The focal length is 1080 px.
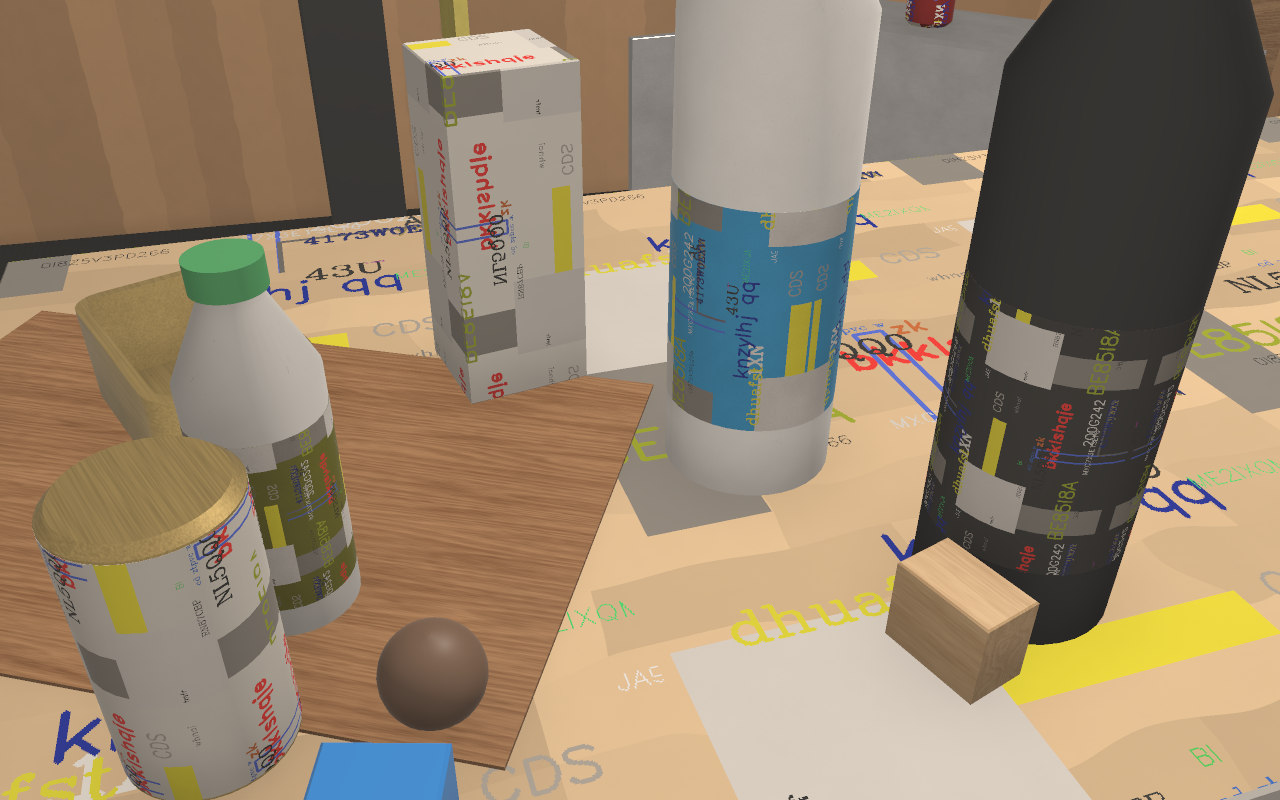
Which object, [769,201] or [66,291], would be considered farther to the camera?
[66,291]

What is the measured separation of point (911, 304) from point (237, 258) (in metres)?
0.47

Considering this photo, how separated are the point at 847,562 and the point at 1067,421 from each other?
0.14 meters

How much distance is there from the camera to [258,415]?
16.01 inches

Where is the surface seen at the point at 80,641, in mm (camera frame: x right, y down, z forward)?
(-184, 79, 356)

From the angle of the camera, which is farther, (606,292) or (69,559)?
(606,292)

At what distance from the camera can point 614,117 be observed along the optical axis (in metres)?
3.21

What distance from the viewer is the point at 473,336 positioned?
59.8 cm

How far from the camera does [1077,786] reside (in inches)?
16.01

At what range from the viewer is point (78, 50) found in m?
2.77

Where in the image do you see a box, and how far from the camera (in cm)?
[501, 207], 56.7 cm

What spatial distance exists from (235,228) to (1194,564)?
2985 mm

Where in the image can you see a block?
(960, 619)

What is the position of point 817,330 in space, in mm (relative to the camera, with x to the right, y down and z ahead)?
(84, -33, 511)

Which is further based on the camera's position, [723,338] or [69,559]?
[723,338]

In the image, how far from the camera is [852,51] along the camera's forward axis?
17.42 inches

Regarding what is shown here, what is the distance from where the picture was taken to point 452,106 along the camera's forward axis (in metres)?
0.53

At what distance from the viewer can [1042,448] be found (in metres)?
0.42

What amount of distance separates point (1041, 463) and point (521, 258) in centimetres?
29.5
